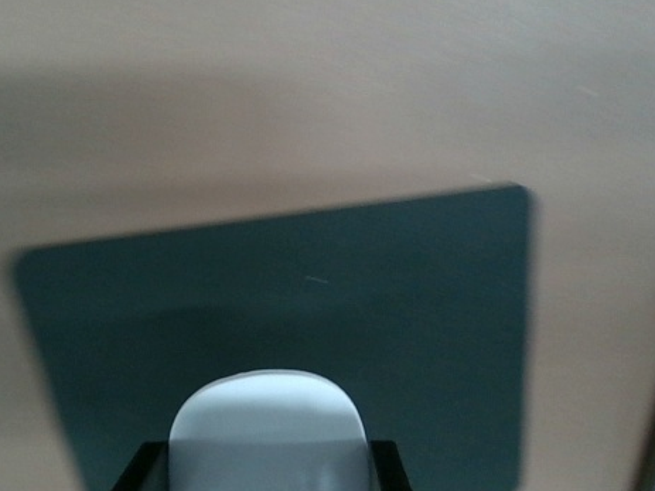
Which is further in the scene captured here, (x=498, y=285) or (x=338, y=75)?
(x=498, y=285)

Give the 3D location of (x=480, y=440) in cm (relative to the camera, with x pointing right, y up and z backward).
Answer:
(7.2, -9.3, -26.0)

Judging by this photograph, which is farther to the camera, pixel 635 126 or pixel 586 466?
pixel 586 466

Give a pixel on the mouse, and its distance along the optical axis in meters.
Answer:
(273, 473), 0.155 meters

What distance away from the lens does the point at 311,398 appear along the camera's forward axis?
158 mm

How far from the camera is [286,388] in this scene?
158 millimetres

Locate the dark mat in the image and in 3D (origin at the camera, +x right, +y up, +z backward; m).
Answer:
[413,324], at (0.036, -0.034, -0.235)

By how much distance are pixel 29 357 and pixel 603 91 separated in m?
0.249

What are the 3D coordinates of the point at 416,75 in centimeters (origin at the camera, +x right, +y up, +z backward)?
(3.2, 6.2, -20.2)

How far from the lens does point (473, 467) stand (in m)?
0.264

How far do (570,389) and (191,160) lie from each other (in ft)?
0.652

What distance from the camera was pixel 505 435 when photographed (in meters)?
0.261

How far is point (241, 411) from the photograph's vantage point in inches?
6.14

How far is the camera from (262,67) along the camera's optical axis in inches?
7.62

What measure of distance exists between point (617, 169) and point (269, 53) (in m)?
0.145

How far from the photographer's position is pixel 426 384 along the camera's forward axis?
0.245 metres

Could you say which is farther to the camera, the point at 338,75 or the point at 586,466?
the point at 586,466

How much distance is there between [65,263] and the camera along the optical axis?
0.206 metres

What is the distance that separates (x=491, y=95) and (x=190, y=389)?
0.555 ft
